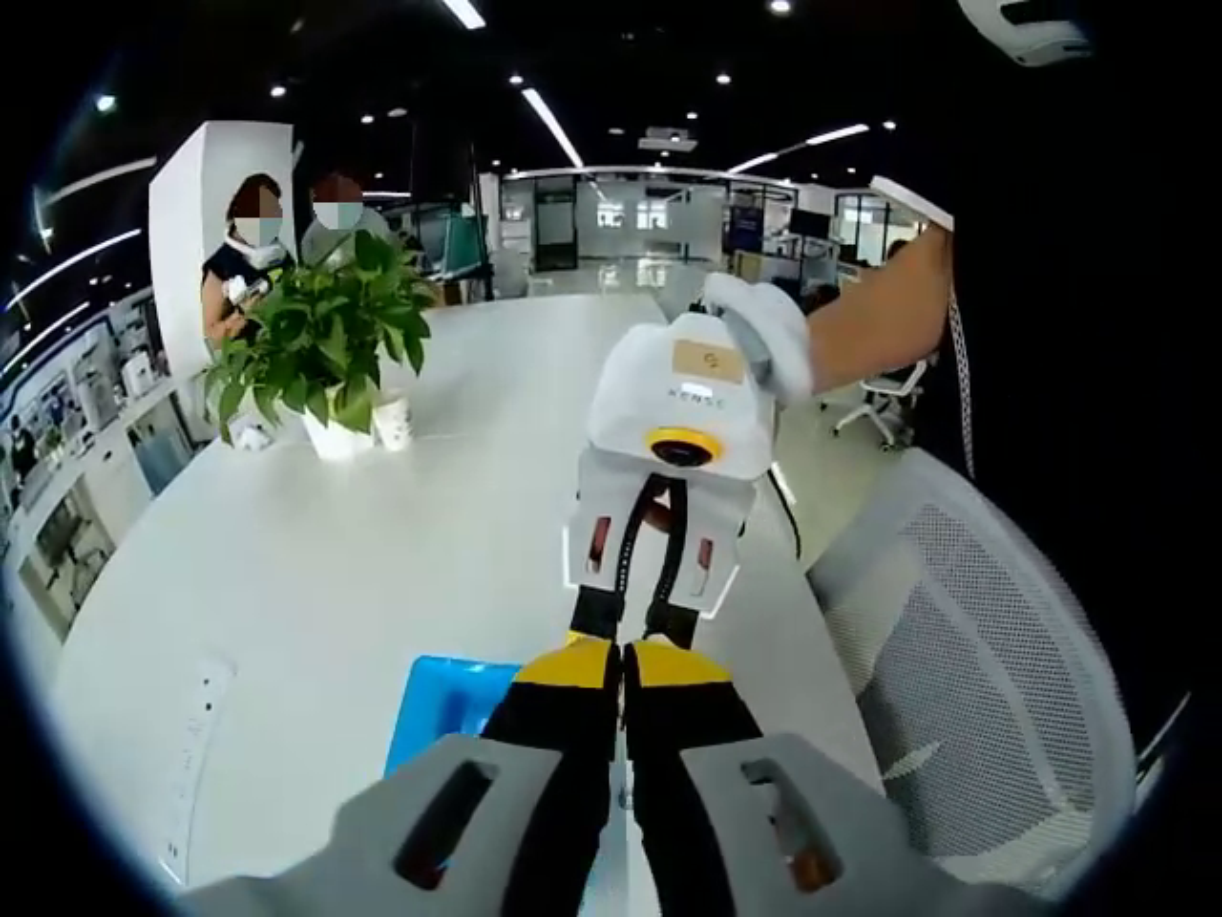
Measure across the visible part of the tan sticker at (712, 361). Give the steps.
Real size ≈ 2.5 cm
Opposite edges: (673, 354), (744, 368)
Size in pixels = √((744 - 673)² + (368 - 354)²) = 72 px
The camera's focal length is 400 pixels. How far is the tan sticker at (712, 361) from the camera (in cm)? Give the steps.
Distance = focal length · real size / size in pixels = 400 · 2.5 / 72 = 13.9 cm
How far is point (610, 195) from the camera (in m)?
4.910
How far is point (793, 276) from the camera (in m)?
4.089
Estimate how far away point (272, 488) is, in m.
0.468
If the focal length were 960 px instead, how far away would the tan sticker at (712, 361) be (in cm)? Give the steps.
Distance = focal length · real size / size in pixels = 960 · 2.5 / 72 = 33.3 cm
